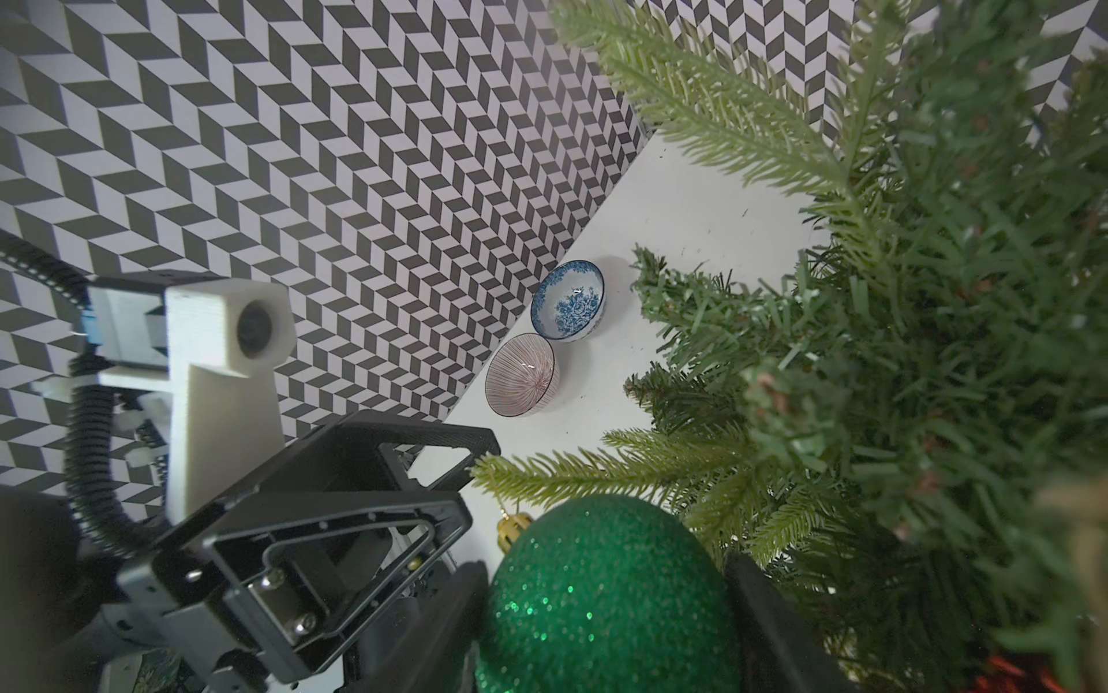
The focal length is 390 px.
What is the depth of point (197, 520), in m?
0.139
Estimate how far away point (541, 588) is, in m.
0.069
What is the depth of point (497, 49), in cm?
52.6
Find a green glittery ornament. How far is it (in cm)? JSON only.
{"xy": [605, 599], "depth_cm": 6.6}
